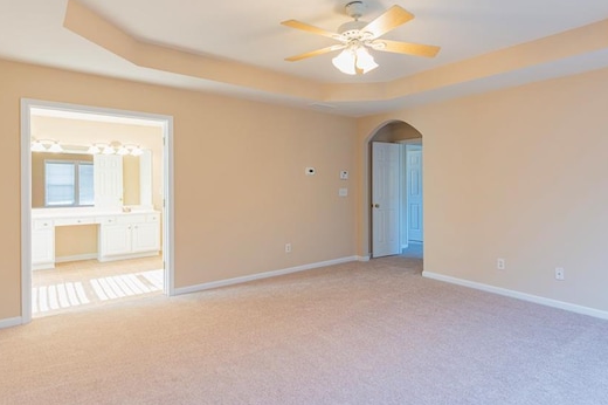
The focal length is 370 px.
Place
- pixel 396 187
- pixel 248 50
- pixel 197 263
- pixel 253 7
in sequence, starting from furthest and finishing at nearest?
pixel 396 187 → pixel 197 263 → pixel 248 50 → pixel 253 7

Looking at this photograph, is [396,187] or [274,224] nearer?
[274,224]

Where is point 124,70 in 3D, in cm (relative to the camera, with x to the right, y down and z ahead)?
(-180, -134, 389)

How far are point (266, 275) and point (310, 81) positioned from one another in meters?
2.76

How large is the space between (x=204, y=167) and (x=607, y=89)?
4.51 m

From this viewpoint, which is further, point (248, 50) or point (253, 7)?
point (248, 50)

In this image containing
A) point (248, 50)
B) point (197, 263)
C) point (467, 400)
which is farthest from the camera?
point (197, 263)

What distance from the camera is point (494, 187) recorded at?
14.6ft

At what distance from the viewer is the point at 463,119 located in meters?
4.74

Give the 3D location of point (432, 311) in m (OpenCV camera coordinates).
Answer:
(1.33, 1.13, 3.82)

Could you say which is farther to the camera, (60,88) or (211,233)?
(211,233)

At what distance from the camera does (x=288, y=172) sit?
5610mm

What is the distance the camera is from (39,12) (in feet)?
8.55

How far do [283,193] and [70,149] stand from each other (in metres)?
4.03

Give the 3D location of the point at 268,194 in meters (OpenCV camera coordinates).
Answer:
(-0.50, -0.11, 5.42)

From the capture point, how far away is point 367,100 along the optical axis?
5.02 metres

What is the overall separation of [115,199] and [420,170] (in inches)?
251

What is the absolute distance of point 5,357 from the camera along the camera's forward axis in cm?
307

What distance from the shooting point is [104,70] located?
154 inches

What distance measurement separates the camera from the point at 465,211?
479 cm

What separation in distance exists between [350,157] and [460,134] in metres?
2.01

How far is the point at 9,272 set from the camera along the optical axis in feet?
12.3

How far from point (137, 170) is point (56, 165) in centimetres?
125
